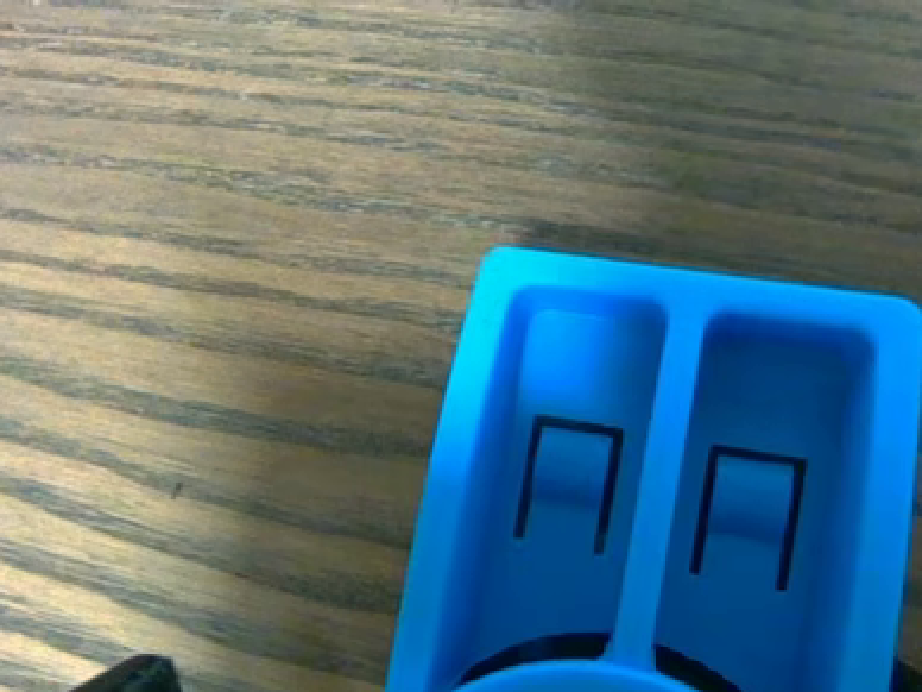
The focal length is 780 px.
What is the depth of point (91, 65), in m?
0.132
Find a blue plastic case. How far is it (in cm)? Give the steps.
Position in the image: (649, 621)
Endpoints: (413, 547), (898, 612)
Span in the image = sqrt((898 - 413)^2 + (612 - 547)^2) = 489 px
True span: about 5.2 cm
Depth = focal length * true span / span in the image = 780 * 5.2 / 489 = 8.3 cm
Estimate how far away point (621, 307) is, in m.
0.093
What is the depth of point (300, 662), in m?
0.113
